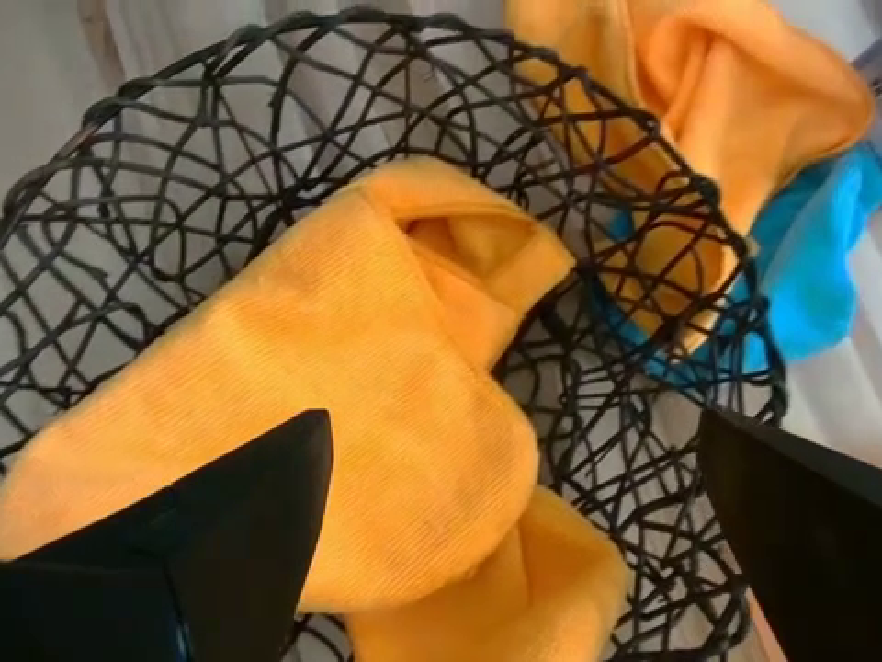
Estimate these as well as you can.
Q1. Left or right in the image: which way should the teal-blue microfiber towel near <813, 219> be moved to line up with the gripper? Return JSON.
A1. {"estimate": "left"}

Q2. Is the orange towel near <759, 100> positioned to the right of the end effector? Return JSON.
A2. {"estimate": true}

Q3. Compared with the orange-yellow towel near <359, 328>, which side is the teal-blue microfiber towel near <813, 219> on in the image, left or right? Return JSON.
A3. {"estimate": "right"}

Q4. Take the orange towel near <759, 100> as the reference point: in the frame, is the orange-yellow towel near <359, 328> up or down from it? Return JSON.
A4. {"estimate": "down"}

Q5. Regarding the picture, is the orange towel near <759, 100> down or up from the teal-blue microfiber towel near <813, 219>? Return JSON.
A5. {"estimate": "up"}

